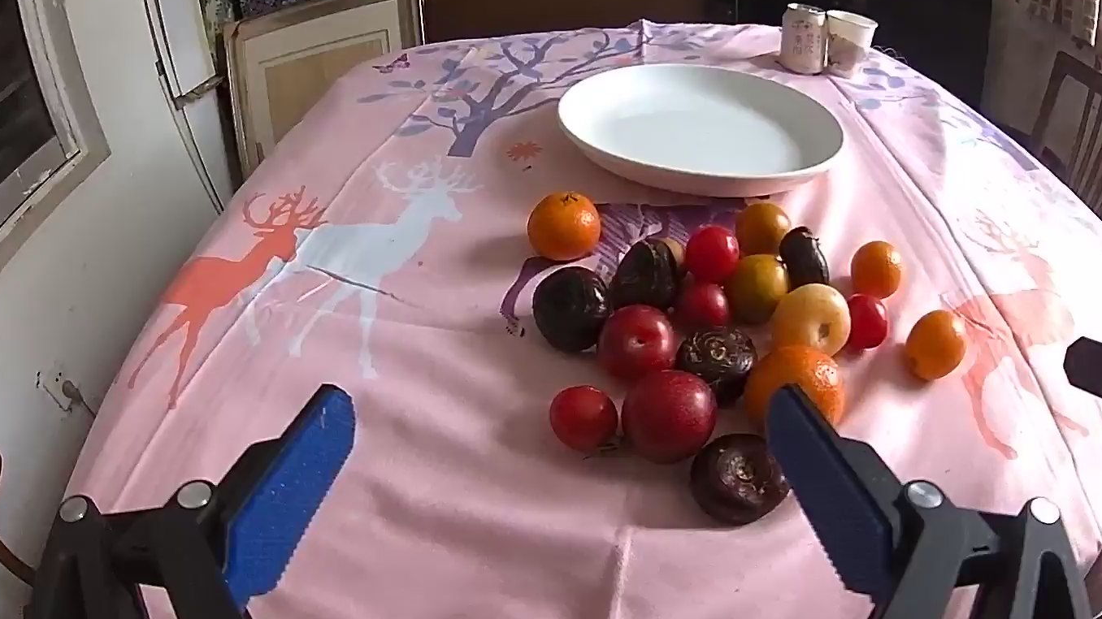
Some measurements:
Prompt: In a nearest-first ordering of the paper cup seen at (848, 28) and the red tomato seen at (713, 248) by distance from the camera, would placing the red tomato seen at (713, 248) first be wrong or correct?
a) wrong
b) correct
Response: b) correct

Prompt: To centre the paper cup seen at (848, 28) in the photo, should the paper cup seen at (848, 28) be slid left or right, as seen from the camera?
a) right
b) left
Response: b) left

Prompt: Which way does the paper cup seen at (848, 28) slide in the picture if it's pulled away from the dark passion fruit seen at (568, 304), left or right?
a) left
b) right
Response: b) right

